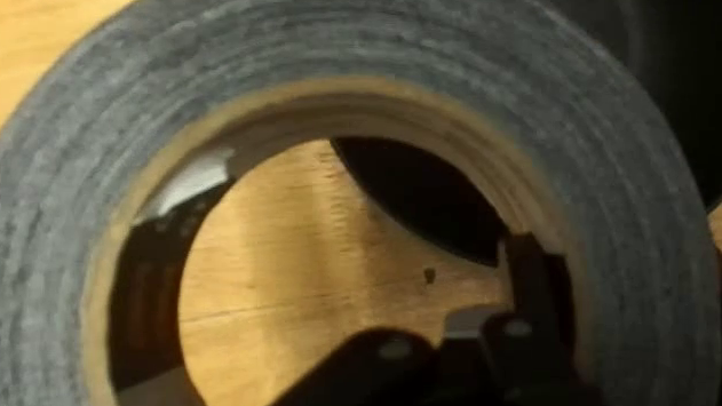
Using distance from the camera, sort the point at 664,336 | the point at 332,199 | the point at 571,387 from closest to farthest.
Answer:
1. the point at 571,387
2. the point at 664,336
3. the point at 332,199

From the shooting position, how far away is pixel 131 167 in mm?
147

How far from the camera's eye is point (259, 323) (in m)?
0.37

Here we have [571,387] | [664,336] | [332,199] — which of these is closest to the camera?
[571,387]

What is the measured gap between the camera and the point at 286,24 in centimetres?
14.7

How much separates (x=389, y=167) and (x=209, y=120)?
0.548 feet

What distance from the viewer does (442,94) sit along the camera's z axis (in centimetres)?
14.6

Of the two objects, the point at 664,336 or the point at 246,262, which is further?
the point at 246,262

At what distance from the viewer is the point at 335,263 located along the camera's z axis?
36.6cm

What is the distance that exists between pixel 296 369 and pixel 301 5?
25.1cm

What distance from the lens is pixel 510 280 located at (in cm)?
14.5

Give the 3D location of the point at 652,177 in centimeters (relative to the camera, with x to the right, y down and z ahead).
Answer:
(5.1, -0.4, 14.2)

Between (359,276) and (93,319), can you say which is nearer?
(93,319)

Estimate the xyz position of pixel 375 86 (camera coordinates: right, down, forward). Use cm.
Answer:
(0.3, -2.0, 14.7)

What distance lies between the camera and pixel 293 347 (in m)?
0.37

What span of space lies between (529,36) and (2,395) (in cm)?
10.7

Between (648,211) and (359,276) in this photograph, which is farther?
(359,276)

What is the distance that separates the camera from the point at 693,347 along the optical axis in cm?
13.9

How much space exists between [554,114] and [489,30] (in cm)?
1.9

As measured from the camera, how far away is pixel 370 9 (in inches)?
5.77

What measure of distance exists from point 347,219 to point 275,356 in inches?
2.67

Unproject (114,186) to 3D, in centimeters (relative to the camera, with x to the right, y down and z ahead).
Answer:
(-4.1, -0.3, 14.8)

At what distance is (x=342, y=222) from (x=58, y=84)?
0.22 metres
